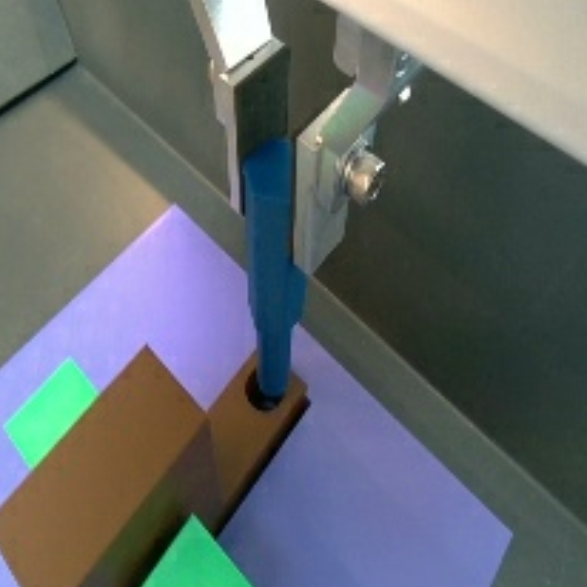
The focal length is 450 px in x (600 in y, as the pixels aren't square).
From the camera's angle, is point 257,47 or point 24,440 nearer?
point 257,47

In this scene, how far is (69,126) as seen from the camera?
15.30 inches

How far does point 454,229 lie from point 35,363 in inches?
9.27

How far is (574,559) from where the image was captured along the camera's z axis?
255mm

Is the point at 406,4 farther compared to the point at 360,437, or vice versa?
the point at 360,437

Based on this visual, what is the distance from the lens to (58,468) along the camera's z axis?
0.408ft

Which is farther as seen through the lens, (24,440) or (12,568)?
(24,440)

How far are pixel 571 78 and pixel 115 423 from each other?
12.6 centimetres

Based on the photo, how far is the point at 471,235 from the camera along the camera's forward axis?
25.3 cm

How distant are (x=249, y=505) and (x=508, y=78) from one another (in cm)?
17.3

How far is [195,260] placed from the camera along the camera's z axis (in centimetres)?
26.2

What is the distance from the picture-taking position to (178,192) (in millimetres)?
360

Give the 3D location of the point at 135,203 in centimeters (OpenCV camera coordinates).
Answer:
(-12.8, -5.4, 35.2)

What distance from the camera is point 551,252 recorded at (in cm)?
23.2

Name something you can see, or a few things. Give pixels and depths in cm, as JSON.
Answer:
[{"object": "peg", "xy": [269, 303], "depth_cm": 16.4}]

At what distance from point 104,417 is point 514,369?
22.4cm

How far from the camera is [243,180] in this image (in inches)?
5.61

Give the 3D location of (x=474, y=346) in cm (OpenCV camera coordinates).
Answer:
(10.7, 2.4, 27.2)
